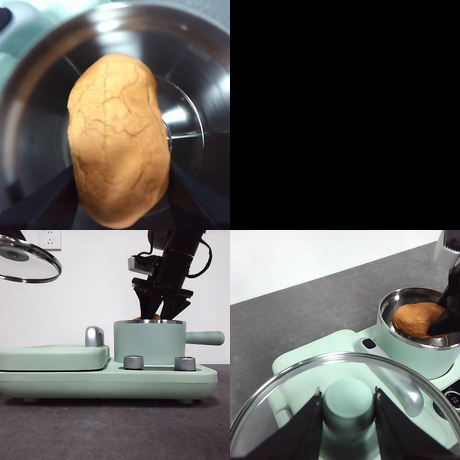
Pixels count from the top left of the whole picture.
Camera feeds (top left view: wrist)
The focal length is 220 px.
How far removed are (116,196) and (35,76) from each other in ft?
0.266

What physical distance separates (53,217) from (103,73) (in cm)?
6.7

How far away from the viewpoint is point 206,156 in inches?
6.40

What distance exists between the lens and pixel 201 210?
0.073 metres

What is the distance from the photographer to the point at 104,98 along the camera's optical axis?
0.102 metres

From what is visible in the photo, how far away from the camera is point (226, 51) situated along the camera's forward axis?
121 millimetres

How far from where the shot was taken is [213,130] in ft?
0.511

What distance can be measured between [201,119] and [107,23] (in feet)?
0.327

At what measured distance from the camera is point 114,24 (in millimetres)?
123

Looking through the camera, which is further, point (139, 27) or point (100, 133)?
point (139, 27)

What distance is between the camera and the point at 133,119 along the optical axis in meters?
0.099

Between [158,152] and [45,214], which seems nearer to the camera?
[45,214]

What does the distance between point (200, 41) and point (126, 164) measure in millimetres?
85

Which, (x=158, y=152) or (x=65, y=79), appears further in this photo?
(x=65, y=79)

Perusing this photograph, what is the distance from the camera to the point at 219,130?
15.0 cm

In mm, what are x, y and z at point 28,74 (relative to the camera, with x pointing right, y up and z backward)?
(-48, 22, -122)

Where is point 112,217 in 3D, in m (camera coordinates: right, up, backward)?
(-0.001, -0.043, -0.091)
